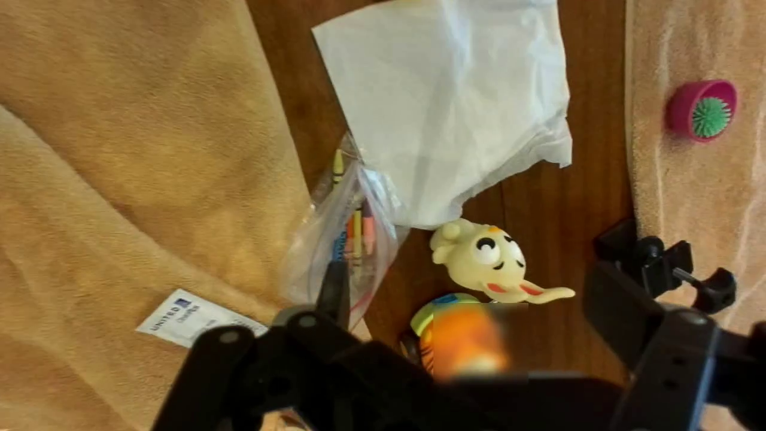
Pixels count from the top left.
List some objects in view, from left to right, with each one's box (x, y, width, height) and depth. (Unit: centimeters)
1. tan towel: [0, 0, 308, 431]; 30.3 cm
2. white paper: [136, 289, 132, 58]; 33.2 cm
3. clear plastic bag: [281, 135, 127, 194]; 31.8 cm
4. white paper: [314, 0, 258, 228]; 35.7 cm
5. crayon: [332, 149, 12, 39]; 35.2 cm
6. crayon: [352, 206, 11, 53]; 32.3 cm
7. crayon: [362, 201, 13, 53]; 32.4 cm
8. orange toy: [402, 293, 109, 87]; 39.8 cm
9. tan towel: [627, 0, 139, 333]; 50.6 cm
10. pink cup: [667, 80, 70, 63]; 41.7 cm
11. green spiky ball: [692, 97, 39, 41]; 41.5 cm

